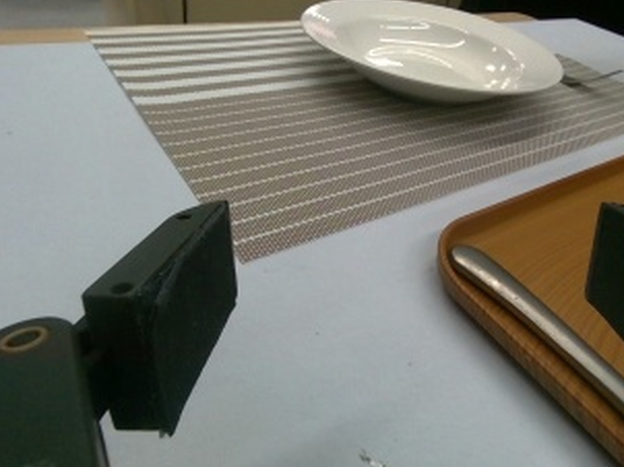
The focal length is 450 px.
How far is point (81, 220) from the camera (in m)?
0.195
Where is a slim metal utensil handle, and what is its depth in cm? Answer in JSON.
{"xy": [476, 265], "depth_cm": 19.4}
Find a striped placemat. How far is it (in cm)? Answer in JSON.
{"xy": [288, 139], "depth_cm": 27.3}
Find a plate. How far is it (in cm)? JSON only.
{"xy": [430, 50], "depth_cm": 42.1}
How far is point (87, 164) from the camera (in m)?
0.226
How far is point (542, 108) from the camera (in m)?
0.376
